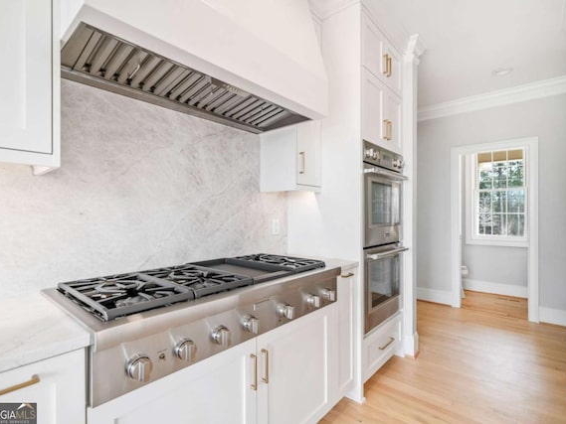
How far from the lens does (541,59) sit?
2949mm

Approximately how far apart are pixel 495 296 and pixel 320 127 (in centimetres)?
421

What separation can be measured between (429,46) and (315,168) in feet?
5.75

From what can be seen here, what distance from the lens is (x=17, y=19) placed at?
95 cm

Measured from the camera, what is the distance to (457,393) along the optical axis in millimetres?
2114

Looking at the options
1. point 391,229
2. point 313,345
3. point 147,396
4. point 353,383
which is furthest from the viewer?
point 391,229

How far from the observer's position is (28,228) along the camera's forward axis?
1.24 metres

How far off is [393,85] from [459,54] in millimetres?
970

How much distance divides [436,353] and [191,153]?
2.68 m

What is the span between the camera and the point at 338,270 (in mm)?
1787

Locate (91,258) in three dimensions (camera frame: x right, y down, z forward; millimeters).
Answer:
(-860, 210, 1391)

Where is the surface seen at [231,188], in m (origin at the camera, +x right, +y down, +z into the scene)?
(-0.34, -0.16, 1.99)

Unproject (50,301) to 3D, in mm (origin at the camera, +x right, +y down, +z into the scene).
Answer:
(-843, 325, 1129)

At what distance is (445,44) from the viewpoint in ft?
8.95

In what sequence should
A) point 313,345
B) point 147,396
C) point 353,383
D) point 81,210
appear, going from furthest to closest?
1. point 353,383
2. point 313,345
3. point 81,210
4. point 147,396

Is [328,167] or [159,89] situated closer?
[159,89]

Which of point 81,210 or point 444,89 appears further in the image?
point 444,89

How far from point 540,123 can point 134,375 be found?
459cm

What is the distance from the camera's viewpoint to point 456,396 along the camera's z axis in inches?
81.9

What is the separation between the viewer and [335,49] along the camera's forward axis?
2.17 meters

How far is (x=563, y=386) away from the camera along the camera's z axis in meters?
2.19

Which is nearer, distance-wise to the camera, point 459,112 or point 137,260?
point 137,260

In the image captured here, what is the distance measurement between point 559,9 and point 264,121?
2.41m
